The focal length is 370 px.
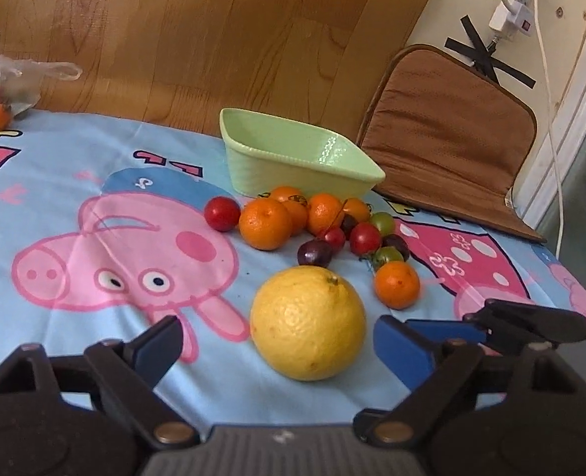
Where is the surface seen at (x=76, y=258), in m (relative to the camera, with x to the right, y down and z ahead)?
(-0.143, 0.014, 0.217)

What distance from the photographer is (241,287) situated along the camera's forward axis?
0.25 meters

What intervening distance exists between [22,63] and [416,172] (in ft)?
2.03

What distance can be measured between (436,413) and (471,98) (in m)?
0.63

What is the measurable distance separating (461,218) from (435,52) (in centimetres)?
27.0

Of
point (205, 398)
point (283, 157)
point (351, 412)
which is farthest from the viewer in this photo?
point (283, 157)

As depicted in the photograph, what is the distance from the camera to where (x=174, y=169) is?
0.36 meters

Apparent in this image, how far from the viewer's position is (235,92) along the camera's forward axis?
0.52 metres

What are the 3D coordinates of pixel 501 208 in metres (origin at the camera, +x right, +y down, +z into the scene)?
(0.402, -0.056, 0.636)

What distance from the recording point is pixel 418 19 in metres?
0.47

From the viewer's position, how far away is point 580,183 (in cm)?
58.5

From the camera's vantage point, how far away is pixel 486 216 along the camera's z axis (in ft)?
1.76

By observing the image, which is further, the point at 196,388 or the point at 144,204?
the point at 144,204

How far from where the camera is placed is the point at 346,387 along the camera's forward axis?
8.15 inches

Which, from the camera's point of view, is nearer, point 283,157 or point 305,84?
point 283,157

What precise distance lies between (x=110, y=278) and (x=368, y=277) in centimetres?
20.2

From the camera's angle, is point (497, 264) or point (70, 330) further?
point (497, 264)

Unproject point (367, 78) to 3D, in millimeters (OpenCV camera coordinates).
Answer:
(118, -250, 536)

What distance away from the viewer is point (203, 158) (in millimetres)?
414

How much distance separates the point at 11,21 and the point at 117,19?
18.6 cm

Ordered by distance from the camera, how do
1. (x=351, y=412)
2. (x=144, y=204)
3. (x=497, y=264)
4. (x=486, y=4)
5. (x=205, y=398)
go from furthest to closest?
(x=486, y=4), (x=497, y=264), (x=144, y=204), (x=351, y=412), (x=205, y=398)

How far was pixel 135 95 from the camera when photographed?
481 mm

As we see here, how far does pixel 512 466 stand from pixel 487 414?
0.049ft
